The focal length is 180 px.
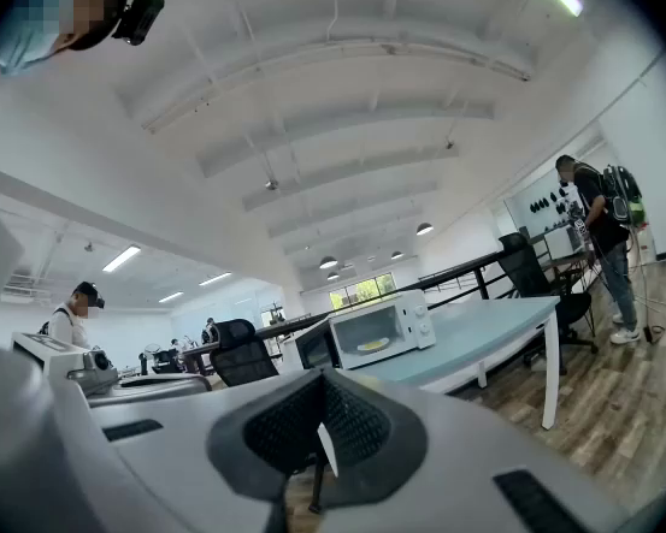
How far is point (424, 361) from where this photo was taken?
59.1 cm

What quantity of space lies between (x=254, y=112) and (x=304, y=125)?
81.3 centimetres

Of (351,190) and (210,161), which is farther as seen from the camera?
(351,190)

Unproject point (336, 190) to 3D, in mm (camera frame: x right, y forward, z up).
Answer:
(101, 4342, 1881)

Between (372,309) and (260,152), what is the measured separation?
295.0cm

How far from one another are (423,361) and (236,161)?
3.32 m

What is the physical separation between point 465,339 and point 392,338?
1.104 ft

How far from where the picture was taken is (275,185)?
8.016 ft

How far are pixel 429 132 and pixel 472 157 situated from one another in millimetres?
1733

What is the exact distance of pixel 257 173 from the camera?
9.860 ft

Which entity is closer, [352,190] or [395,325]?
[395,325]

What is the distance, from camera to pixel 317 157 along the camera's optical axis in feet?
10.49

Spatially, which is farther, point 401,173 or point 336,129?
point 401,173

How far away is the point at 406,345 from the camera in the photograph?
0.73 meters

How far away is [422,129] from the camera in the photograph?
10.083 ft

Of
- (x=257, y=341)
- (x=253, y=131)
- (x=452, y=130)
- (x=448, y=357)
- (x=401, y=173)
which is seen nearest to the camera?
(x=448, y=357)

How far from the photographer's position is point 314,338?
0.53 meters

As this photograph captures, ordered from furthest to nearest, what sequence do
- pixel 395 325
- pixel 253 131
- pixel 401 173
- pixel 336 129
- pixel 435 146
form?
pixel 401 173, pixel 435 146, pixel 336 129, pixel 253 131, pixel 395 325

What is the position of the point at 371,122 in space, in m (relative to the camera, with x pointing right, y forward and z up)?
(0.654, 2.547, 2.371)

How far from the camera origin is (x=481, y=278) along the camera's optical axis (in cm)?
147.7

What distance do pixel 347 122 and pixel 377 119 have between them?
1.676ft

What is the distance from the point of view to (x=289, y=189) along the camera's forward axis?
12.159 ft

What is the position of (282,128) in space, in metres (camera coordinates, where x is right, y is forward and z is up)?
(-0.716, 2.280, 2.060)
